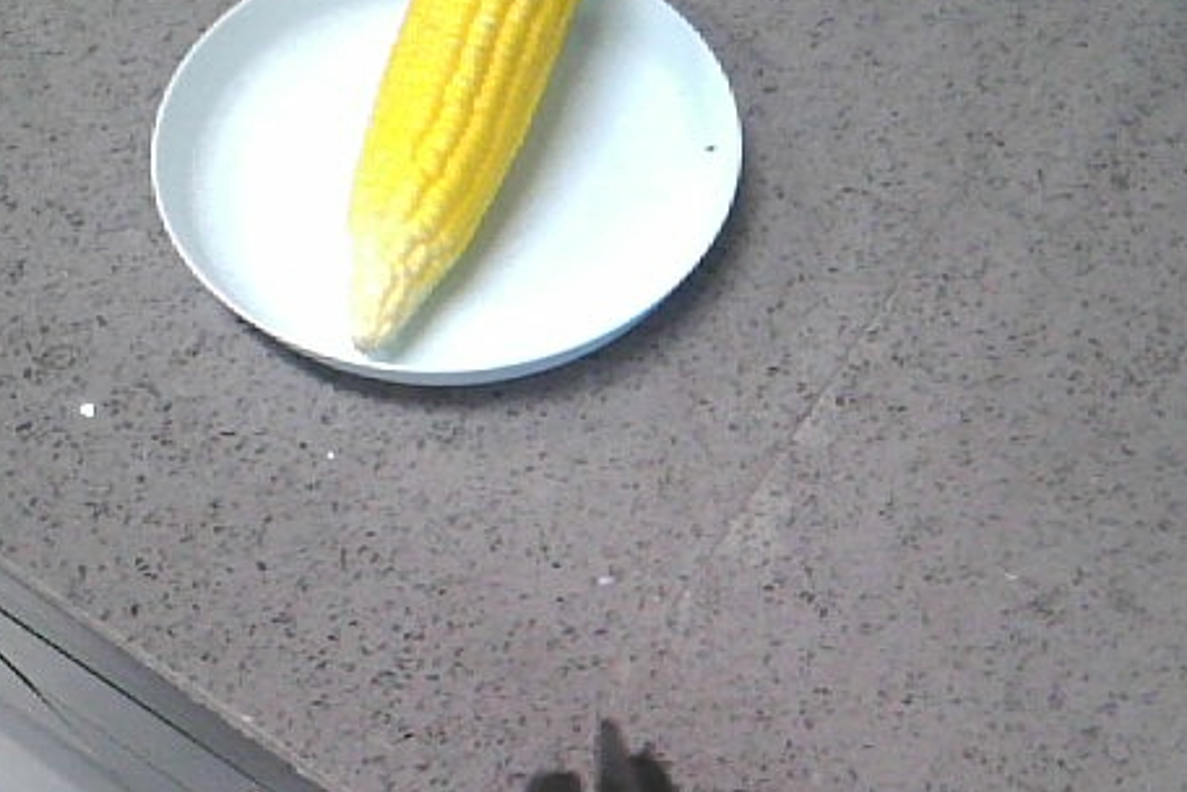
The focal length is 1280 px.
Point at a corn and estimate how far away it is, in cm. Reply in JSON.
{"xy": [488, 22], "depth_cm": 37.9}
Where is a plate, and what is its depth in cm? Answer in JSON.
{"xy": [620, 186], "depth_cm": 41.7}
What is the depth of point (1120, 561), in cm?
36.0
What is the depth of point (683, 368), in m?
0.388
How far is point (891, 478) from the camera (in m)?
0.371
